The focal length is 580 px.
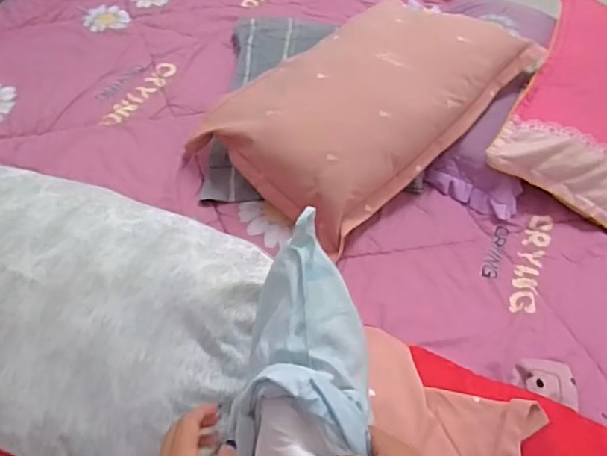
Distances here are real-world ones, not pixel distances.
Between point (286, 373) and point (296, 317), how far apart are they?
61mm

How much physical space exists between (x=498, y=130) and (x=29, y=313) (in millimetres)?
892

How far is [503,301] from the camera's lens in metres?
1.001

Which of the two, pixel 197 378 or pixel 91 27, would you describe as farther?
pixel 91 27

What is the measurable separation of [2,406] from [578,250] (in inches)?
37.70

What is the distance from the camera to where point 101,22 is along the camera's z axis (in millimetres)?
1509

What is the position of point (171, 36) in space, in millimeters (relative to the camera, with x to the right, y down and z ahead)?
(-336, -496, 1482)

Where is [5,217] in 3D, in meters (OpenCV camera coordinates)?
(-0.383, -0.016, 0.769)

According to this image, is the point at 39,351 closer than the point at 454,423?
Yes

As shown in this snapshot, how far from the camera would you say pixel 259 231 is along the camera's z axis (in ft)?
3.604

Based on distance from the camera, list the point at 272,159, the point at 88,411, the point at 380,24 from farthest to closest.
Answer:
1. the point at 380,24
2. the point at 272,159
3. the point at 88,411

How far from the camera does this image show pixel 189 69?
139.3 cm

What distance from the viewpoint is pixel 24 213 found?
0.768 metres

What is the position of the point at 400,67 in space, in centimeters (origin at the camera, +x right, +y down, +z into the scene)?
(18.6, -30.7, 107.2)

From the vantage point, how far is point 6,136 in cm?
122.5

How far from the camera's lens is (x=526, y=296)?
1008 millimetres

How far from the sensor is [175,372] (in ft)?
2.302

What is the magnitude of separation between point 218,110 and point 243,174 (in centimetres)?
13.9

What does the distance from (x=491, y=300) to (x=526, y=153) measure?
0.297m

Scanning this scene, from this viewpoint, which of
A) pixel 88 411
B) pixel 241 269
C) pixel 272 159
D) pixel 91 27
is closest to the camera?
pixel 88 411

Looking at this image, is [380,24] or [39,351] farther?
[380,24]

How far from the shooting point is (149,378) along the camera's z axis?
0.686 metres

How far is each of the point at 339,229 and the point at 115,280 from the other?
437mm
